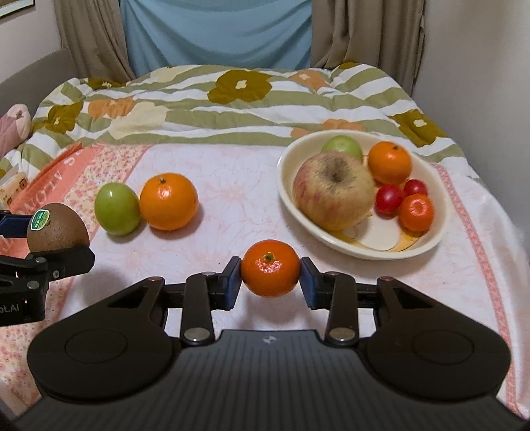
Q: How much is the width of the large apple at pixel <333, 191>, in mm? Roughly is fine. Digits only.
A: 72
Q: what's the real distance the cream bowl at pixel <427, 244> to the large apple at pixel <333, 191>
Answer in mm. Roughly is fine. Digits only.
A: 101
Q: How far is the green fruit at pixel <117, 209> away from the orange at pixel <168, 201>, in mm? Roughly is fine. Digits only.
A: 58
